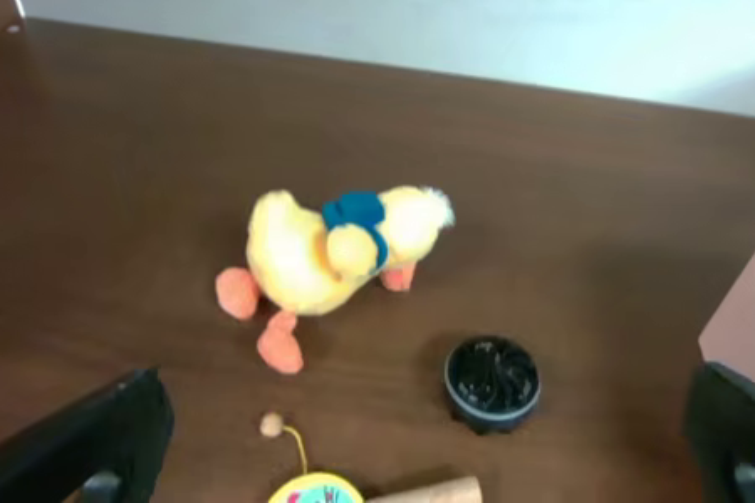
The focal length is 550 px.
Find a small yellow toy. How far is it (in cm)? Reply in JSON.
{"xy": [316, 252], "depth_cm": 30.3}
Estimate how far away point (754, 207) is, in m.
0.47
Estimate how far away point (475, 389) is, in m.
0.29
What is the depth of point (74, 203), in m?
0.40
